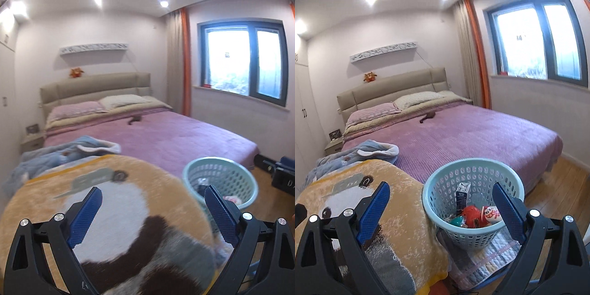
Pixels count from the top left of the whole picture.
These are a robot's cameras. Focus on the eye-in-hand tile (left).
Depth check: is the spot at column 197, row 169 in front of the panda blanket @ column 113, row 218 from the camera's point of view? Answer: No.
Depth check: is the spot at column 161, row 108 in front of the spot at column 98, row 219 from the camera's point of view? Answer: No.
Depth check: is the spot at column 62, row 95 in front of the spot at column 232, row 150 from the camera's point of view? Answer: No.
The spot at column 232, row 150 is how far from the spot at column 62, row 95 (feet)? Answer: Around 7.3 ft, point to point.
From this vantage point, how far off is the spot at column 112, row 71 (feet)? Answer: Depth: 6.9 ft.
